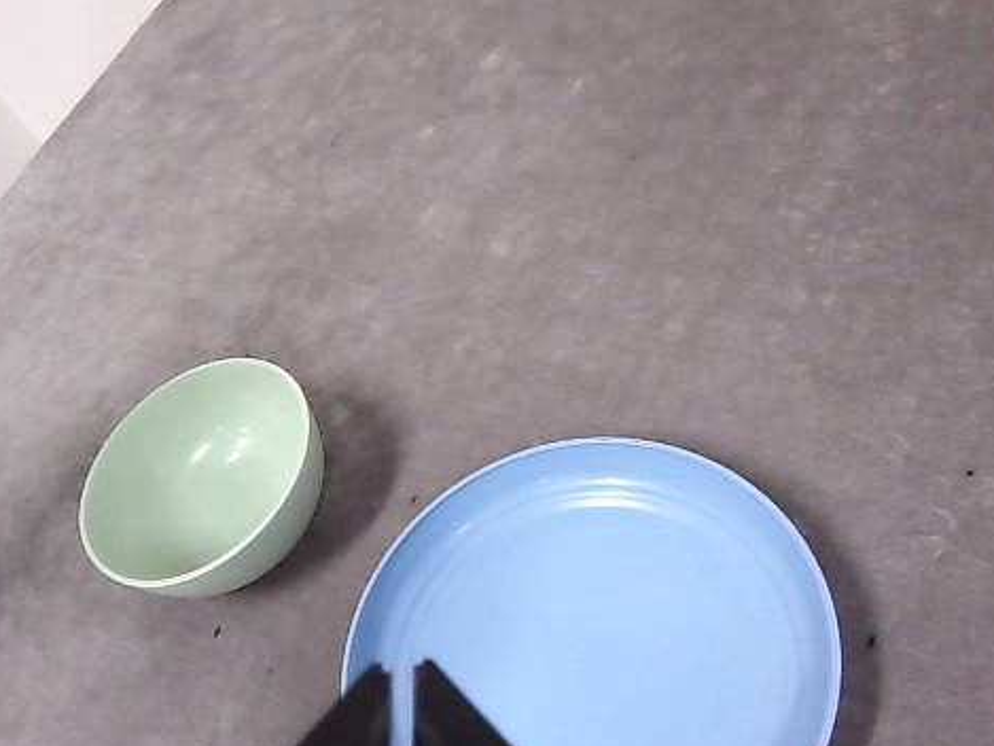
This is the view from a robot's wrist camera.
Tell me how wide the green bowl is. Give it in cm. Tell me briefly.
roughly 13.2 cm

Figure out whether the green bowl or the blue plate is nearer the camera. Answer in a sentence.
That would be the blue plate.

